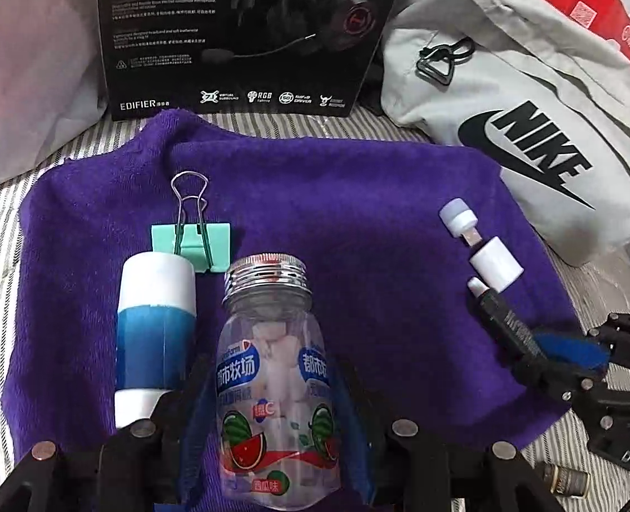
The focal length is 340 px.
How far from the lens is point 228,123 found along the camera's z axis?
0.256 m

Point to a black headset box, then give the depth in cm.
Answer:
[244, 2], 18.0 cm

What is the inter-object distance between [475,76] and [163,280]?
28.1 cm

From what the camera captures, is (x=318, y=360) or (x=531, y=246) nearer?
(x=318, y=360)

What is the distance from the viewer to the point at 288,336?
3.83 inches

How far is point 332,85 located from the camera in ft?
0.870

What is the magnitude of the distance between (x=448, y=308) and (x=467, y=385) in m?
0.051

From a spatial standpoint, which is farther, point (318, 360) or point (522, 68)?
point (522, 68)

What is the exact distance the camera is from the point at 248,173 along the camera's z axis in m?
0.201

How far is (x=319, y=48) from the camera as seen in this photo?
0.753 ft

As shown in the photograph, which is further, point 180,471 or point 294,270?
point 294,270

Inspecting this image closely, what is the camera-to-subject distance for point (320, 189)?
22.5 centimetres

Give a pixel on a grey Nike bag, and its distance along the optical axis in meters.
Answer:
[527, 124], 0.233 meters

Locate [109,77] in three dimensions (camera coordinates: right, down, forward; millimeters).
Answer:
(-144, -134, 191)

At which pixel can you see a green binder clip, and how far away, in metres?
(193,240), 0.167 metres

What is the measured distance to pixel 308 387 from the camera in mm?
90

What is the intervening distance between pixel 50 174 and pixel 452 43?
0.316 m

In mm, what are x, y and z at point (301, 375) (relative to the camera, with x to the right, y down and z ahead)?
(-3, 33, 91)

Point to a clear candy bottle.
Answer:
(274, 380)

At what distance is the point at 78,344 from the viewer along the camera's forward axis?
0.130m

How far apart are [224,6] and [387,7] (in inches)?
4.74

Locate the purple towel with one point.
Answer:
[333, 180]
